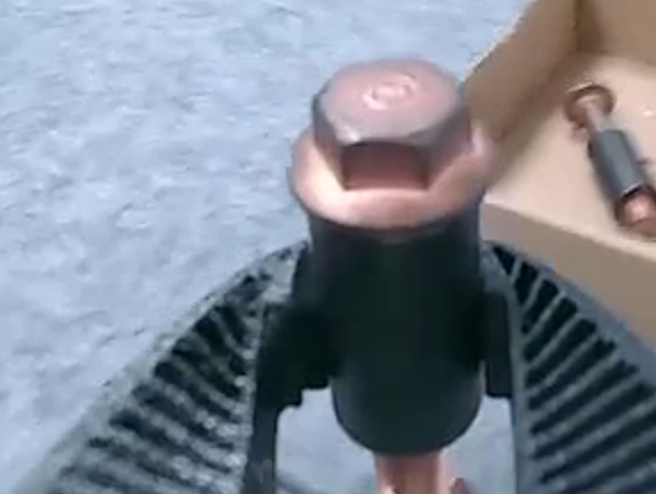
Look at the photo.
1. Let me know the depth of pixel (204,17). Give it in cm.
46.7 centimetres
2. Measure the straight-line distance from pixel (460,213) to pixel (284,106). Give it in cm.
31.4 centimetres
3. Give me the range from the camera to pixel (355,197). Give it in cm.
10.6 centimetres
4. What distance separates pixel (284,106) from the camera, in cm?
41.5 centimetres
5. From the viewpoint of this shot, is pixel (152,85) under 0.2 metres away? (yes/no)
no
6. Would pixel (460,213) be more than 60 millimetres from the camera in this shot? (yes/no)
yes
